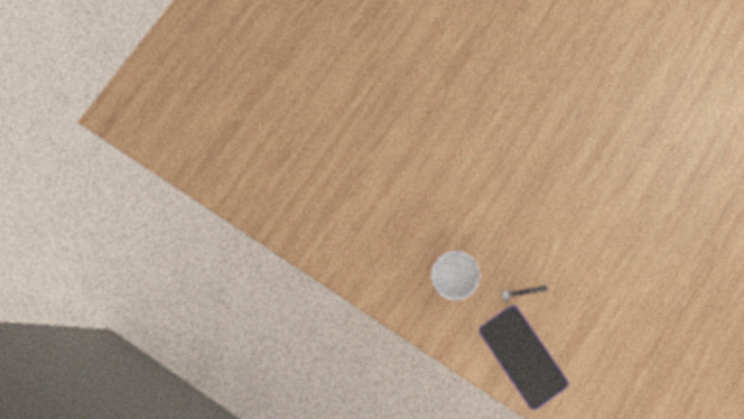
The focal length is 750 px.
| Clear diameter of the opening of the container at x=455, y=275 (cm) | 6.6 |
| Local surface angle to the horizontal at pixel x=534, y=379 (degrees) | 0 |
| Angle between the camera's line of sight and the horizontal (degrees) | 78 |
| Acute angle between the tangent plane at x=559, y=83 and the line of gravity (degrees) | 90 |
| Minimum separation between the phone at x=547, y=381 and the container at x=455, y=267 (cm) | 4.5 |
